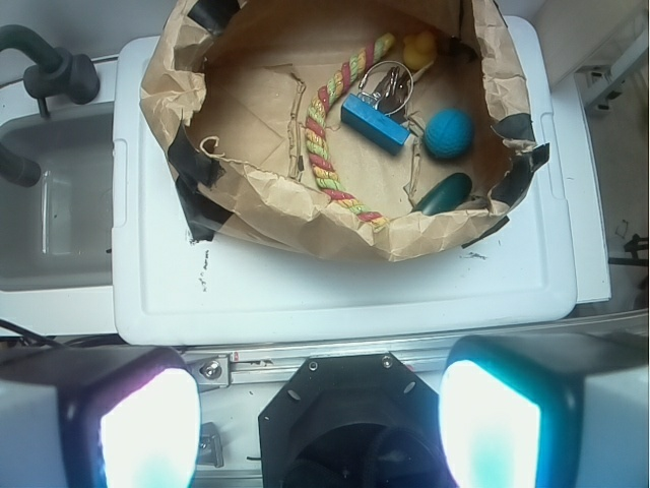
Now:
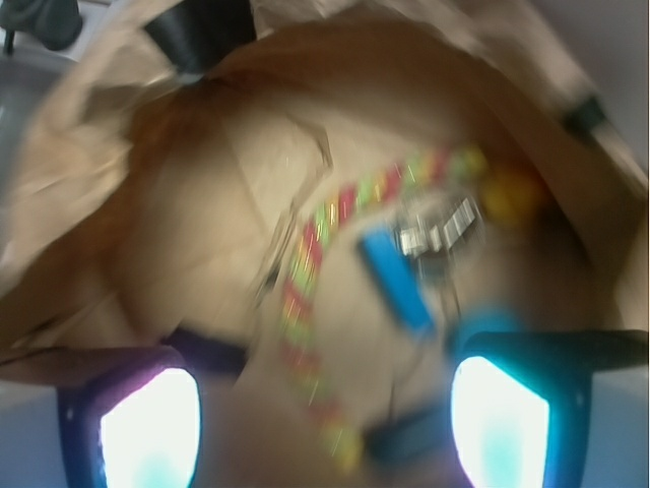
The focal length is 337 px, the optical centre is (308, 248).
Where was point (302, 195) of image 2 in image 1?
[295, 108]
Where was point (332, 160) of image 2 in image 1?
[303, 80]
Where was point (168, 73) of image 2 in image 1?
[206, 35]
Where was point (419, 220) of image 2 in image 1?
[373, 90]
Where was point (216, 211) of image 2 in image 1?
[247, 141]
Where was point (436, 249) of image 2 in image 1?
[391, 101]
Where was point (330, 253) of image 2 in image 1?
[328, 131]
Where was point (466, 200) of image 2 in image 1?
[396, 66]
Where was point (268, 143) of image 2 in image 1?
[260, 88]
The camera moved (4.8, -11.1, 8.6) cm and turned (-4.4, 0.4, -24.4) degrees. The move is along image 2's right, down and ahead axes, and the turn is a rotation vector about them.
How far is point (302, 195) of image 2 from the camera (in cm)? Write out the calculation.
Same point in image 1: (295, 108)
Lens distortion: small
Without the rotation = (295, 108) rotated by (4.4, -0.4, 24.4) degrees = (359, 84)
Disparity in y = 84 - 195 = -111 px
Pixels from centre = 84 - 248 = -164 px
Depth = (focal length × move down - pixels from centre × move ahead) / disparity = (337 × (-11.1) - (-164) × 8.6) / (-111) = (-3740.7 - (-1410.4)) / (-111) = -2330.3 / (-111) = 21.0 cm
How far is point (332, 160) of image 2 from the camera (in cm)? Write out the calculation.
Same point in image 1: (303, 80)
Lens distortion: small
Without the rotation = (303, 80) rotated by (4.4, -0.4, 24.4) degrees = (379, 60)
Disparity in y = 60 - 160 = -100 px
Pixels from centre = 60 - 248 = -188 px
Depth = (focal length × move down - pixels from centre × move ahead) / disparity = (337 × (-11.1) - (-188) × 8.6) / (-100) = (-3740.7 - (-1616.8)) / (-100) = -2123.9 / (-100) = 21.2 cm
